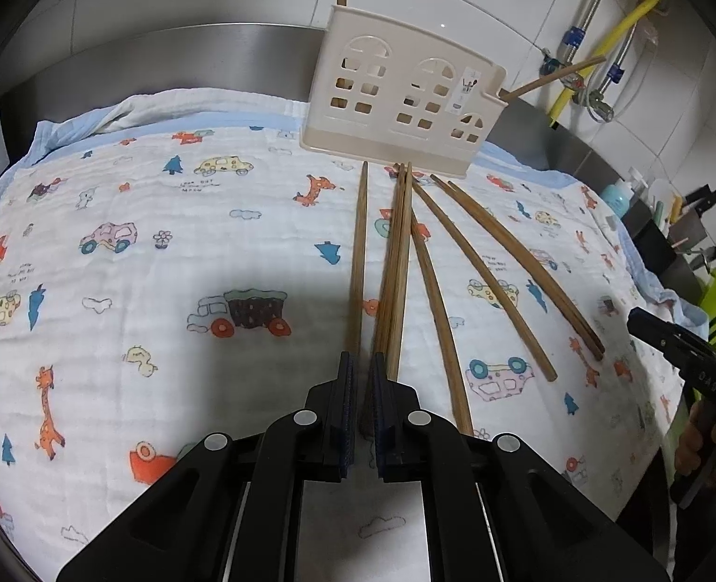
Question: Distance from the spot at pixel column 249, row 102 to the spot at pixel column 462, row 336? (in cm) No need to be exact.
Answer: 32 centimeters

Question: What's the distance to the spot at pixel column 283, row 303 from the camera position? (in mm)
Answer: 152 millimeters

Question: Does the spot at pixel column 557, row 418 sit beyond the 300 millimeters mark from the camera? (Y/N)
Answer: N

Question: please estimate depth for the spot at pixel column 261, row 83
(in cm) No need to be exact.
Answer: 26 centimeters

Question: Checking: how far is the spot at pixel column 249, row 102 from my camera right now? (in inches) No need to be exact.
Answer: 10 inches

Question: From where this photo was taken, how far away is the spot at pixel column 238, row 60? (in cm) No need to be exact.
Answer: 23 centimeters

